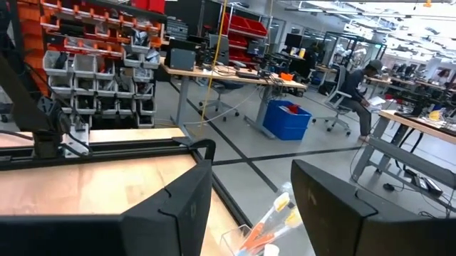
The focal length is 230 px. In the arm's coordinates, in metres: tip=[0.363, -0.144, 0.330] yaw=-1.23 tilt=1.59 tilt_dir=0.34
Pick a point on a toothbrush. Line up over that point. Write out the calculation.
Toothbrush: pixel (282, 200)
Going straight down, the gripper lands: below the picture
Error right in the picture ≈ 0.098 m
Error up in the picture ≈ 0.188 m
Picture right, in the arm's axes = (cos(yaw), sin(yaw)) = (cos(-1.23), sin(-1.23)) = (0.334, -0.942)
Picture up, in the arm's axes = (-sin(yaw), cos(yaw)) = (0.942, 0.334)
Move = error right * picture right + error up * picture up = 0.098 * (0.334, -0.942) + 0.188 * (0.942, 0.334) = (0.210, -0.030) m
Goal = tip + move = (0.363, -0.144) + (0.210, -0.030) = (0.573, -0.174) m
Distance to move = sqrt(0.210^2 + (-0.030)^2) = 0.212 m
Already lined up (within 0.02 m)? 0.212 >= 0.02, so no
